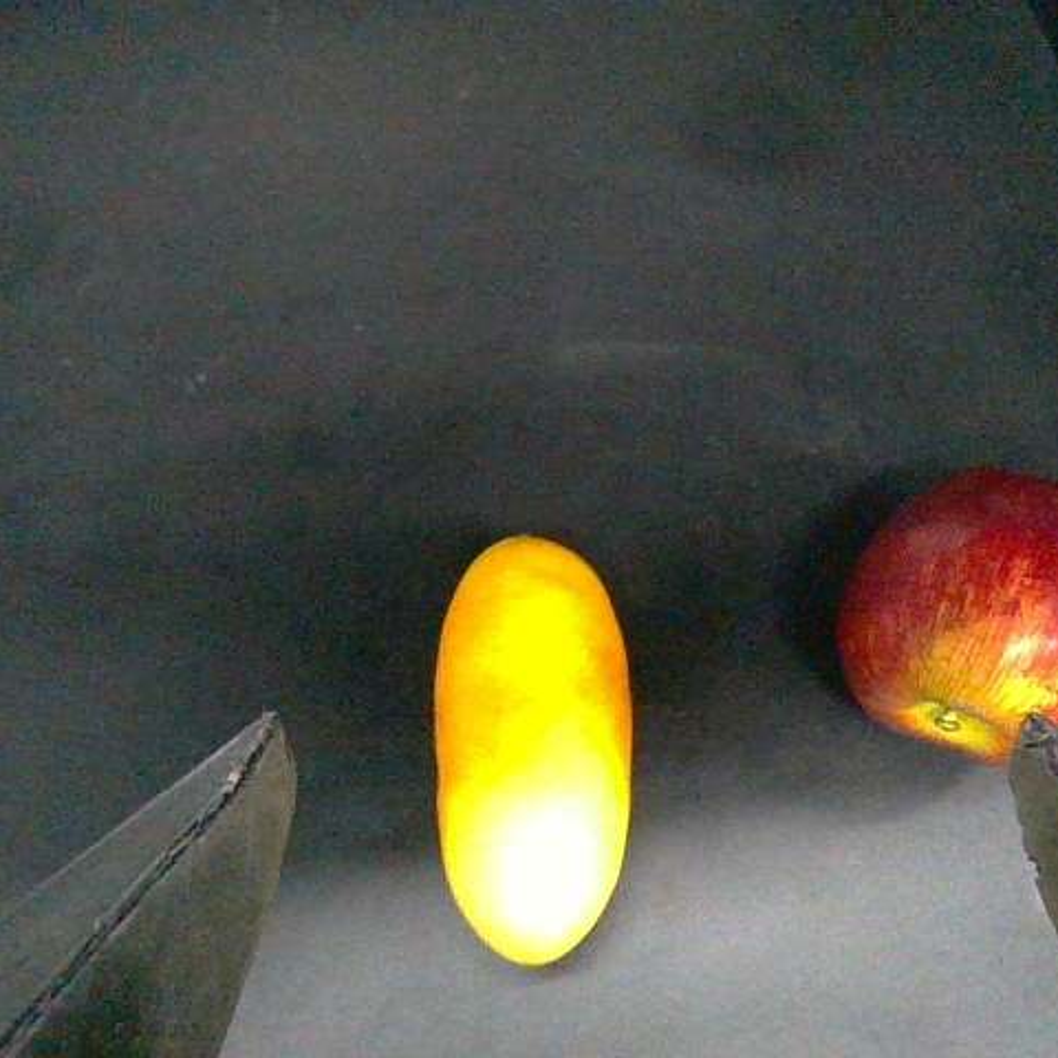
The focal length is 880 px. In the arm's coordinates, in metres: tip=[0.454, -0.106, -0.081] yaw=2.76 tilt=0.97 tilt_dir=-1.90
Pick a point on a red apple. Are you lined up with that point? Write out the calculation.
Red apple: at (986, 607)
Going straight down, the gripper lands at: (629, 861)
Gap right in the picture ≈ 0.092 m
Gap up in the picture ≈ 0.058 m
Picture right, in the arm's axes = (cos(yaw), sin(yaw)) = (cos(2.76), sin(2.76)) = (-0.928, 0.372)
Picture up, in the arm's axes = (-sin(yaw), cos(yaw)) = (-0.372, -0.928)
Move = gap right * picture right + gap up * picture up = 0.092 * (-0.928, 0.372) + 0.058 * (-0.372, -0.928) = (-0.107, -0.020) m
Goal = tip + move = (0.454, -0.106) + (-0.107, -0.020) = (0.347, -0.126) m
Distance to move = sqrt((-0.107)^2 + (-0.020)^2) = 0.109 m
Lined up (within 0.02 m)? 0.109 >= 0.02, so no
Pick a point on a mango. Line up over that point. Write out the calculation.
Mango: at (534, 748)
Going straight down, the gripper lands at: (629, 861)
Gap right in the picture ≈ -0.024 m
Gap up in the picture ≈ 0.024 m
Picture right, in the arm's axes = (cos(yaw), sin(yaw)) = (cos(2.76), sin(2.76)) = (-0.928, 0.372)
Picture up, in the arm's axes = (-sin(yaw), cos(yaw)) = (-0.372, -0.928)
Move = gap right * picture right + gap up * picture up = -0.024 * (-0.928, 0.372) + 0.024 * (-0.372, -0.928) = (0.013, -0.031) m
Goal = tip + move = (0.454, -0.106) + (0.013, -0.031) = (0.467, -0.137) m
Distance to move = sqrt(0.013^2 + (-0.031)^2) = 0.034 m
Lined up already (within 0.02 m)? 0.034 >= 0.02, so no
